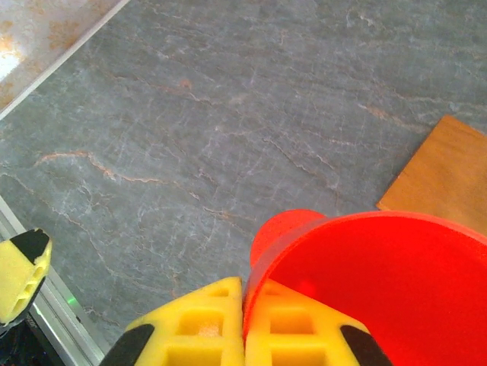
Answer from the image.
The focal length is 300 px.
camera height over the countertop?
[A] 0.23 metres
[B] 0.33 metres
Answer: [B]
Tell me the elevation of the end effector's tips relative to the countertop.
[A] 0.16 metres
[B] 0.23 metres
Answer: [B]
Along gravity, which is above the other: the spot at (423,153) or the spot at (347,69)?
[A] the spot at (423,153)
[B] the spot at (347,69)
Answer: [A]
